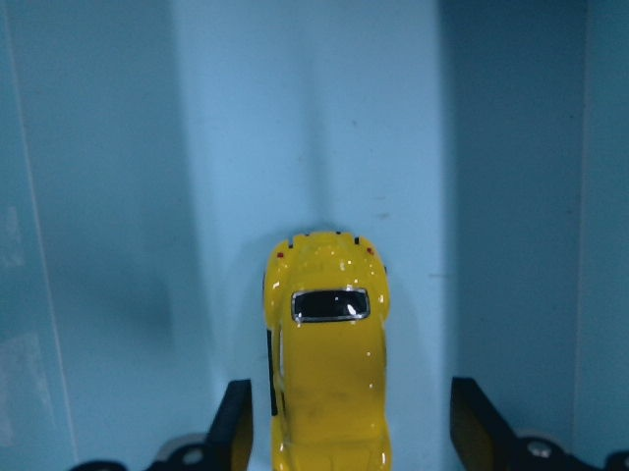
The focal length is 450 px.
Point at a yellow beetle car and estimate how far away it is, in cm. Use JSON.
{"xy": [326, 287], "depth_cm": 15.1}
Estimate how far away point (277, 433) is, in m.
0.17
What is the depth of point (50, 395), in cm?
18.5
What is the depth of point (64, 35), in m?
0.16
